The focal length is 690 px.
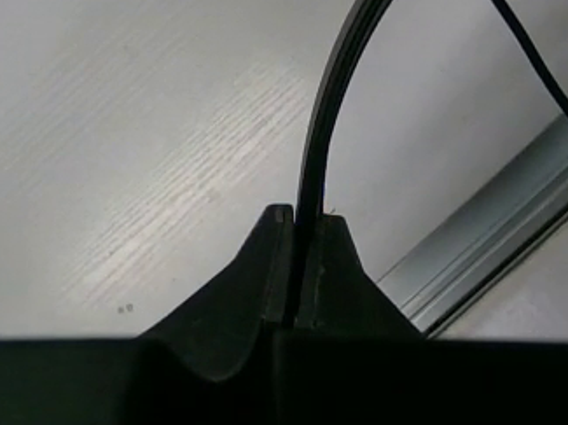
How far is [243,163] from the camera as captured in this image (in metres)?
0.375

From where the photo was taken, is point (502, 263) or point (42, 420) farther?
point (502, 263)

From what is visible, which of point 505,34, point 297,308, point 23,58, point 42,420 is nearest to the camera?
point 42,420

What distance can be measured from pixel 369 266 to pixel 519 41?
145 millimetres

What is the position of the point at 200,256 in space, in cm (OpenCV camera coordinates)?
(-4.5, 2.3, 38.5)

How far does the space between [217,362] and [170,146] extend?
1.034 ft

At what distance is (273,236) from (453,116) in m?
0.256

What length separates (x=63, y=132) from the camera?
384 millimetres

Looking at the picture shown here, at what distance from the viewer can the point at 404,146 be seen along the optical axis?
1.192ft

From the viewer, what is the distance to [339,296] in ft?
0.315

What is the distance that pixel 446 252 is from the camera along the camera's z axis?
370 millimetres

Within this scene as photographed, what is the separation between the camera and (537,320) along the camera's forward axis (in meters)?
0.361

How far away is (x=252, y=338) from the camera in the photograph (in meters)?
0.082

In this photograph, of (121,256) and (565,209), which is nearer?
(565,209)

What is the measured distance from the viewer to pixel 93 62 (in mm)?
376

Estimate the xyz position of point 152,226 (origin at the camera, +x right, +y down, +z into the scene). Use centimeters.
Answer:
(-7.1, 0.7, 38.6)

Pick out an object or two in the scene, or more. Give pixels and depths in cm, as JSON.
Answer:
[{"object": "headband", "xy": [303, 233], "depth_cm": 12.8}]

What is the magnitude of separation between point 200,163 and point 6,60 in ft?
0.398
